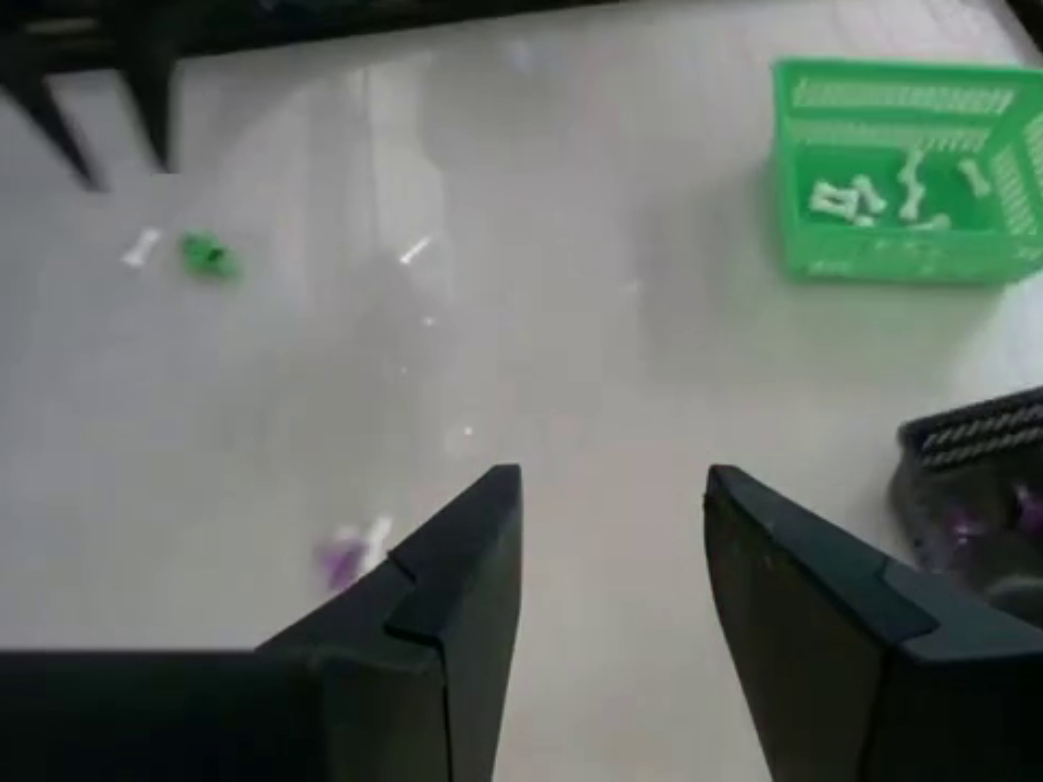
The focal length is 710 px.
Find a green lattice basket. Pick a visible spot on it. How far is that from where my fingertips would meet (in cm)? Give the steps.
Where the fingertips would meet: pixel (632, 504), depth ≈ 10.9 cm
Green lattice basket: pixel (922, 177), depth ≈ 40.4 cm
Ahead = object depth − fingertip depth = 40.4 − 10.9 = 29.5 cm
Right of the fingertips ≈ 19.6 cm
Down from the fingertips ≈ -13.8 cm
Straight-line distance = √(ahead² + right² + down²) = √(29.5² + 19.6² + (-13.8)²) = 38.0 cm
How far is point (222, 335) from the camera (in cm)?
36.0
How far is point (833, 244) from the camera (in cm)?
34.3
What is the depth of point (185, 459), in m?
0.331
